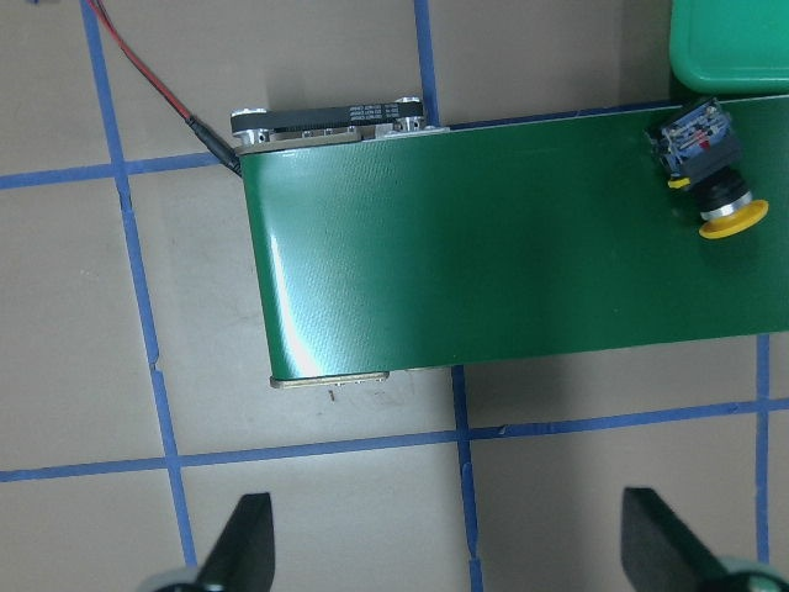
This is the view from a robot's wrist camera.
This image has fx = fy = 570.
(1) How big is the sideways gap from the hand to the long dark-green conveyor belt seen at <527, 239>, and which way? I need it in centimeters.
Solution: Looks like 6.8 centimeters to the right.
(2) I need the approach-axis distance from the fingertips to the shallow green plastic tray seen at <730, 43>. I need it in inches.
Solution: 10.7 inches.
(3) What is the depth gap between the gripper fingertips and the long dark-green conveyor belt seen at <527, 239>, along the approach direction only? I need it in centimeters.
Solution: Approximately 21.3 centimeters.
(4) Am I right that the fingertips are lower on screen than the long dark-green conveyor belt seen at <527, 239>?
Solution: Yes.
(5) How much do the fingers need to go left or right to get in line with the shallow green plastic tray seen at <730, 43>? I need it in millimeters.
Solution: Close to 222 millimeters to the right.
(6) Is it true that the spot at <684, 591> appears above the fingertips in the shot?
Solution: No.
